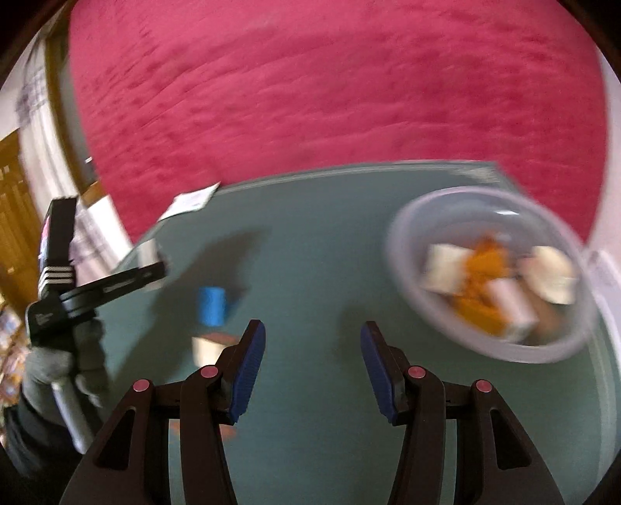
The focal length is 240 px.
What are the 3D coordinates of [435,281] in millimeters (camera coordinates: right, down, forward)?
(106, 16, 185)

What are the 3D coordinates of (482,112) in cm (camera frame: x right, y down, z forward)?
(33.9, -29.7, 31.0)

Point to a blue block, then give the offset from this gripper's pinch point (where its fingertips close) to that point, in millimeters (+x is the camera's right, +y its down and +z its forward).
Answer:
(212, 307), offset (-98, 7, 87)

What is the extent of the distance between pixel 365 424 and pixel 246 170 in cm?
53.2

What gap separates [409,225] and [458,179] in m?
0.21

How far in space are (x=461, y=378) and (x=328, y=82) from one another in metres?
0.49

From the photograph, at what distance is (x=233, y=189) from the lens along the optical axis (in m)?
0.51

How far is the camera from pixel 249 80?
0.38 meters

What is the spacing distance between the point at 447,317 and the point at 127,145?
845 mm

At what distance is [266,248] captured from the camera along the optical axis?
300 mm

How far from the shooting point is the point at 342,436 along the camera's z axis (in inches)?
4.88

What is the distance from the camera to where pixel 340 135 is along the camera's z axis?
427mm

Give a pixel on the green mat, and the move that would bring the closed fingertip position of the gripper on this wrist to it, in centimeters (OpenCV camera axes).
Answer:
(311,249), offset (-0.1, -5.2, 14.8)

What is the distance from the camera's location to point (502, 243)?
0.672 ft

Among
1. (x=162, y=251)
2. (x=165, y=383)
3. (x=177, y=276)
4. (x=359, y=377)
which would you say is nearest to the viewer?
(x=359, y=377)

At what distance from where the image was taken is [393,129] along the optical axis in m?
0.39

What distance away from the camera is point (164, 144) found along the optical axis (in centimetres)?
49.1

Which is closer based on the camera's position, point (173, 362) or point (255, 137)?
point (173, 362)

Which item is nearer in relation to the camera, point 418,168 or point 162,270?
point 162,270
